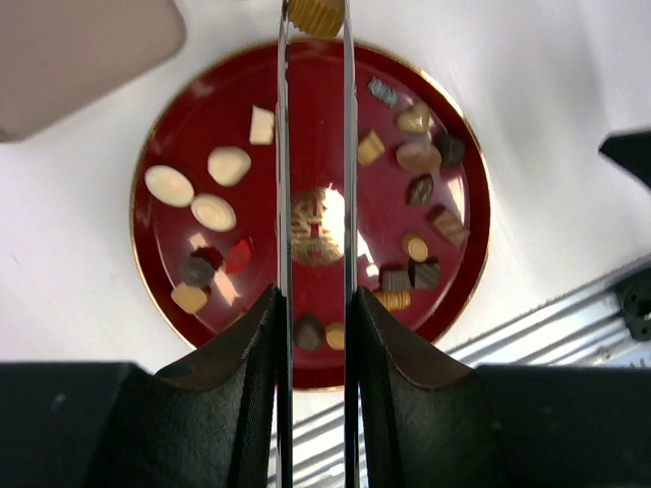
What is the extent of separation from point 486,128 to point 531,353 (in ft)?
0.750

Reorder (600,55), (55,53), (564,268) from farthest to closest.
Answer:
(564,268)
(600,55)
(55,53)

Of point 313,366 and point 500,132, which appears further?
point 313,366

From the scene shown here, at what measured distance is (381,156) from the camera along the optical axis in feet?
1.111

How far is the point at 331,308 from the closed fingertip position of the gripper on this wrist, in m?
0.228

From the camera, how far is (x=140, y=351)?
37.8cm

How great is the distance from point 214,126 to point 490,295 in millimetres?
295

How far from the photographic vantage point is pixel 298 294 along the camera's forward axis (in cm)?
36.8

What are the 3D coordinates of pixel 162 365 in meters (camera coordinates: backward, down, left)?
(-0.383, 0.115, 0.158)

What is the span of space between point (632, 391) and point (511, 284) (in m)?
0.381

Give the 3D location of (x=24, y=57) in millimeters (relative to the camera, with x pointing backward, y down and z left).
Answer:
(-309, -148, 236)

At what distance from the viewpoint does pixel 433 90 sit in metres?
0.311

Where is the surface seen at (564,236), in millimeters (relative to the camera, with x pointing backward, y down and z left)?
(-371, -9, -223)

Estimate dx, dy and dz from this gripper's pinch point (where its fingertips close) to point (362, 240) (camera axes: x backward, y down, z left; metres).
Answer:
(-0.209, -0.023, -0.036)

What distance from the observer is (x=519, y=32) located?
32.4 centimetres

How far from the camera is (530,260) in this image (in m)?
0.376

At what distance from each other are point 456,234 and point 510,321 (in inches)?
4.65

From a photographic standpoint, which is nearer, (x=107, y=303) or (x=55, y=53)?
(x=55, y=53)

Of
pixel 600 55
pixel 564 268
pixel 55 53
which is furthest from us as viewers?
pixel 564 268

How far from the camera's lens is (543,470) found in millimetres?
29

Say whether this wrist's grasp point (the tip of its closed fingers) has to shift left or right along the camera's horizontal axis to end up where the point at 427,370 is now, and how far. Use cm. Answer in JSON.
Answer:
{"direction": "right", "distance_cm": 2.2}

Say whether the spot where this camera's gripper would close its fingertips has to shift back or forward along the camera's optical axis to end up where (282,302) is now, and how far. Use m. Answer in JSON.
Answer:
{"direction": "back", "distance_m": 0.024}

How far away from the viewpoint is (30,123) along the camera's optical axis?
321mm

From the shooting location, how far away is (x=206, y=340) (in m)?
0.363

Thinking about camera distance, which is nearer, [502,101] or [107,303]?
[502,101]

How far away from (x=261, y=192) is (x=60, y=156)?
169mm

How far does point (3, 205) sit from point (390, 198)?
0.331m
